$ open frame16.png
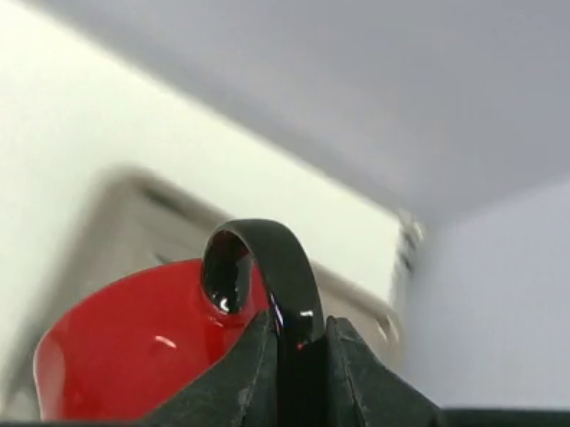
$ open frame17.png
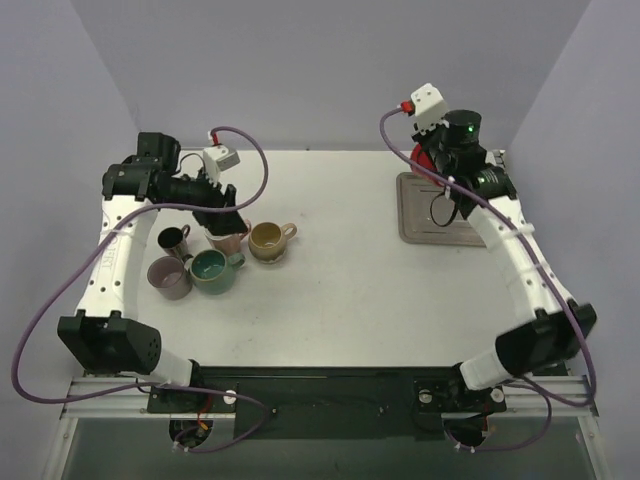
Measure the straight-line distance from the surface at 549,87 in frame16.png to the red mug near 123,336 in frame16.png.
about 45.3 cm

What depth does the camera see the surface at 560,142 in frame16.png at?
about 53.4 cm

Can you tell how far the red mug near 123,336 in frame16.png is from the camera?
about 14.5 cm

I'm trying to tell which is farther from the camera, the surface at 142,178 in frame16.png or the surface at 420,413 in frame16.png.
the surface at 142,178 in frame16.png

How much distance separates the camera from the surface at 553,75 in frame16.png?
about 47.1 cm

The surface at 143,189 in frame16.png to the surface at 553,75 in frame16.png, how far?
about 36.6 cm

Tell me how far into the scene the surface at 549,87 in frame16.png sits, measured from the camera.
about 48.3 cm

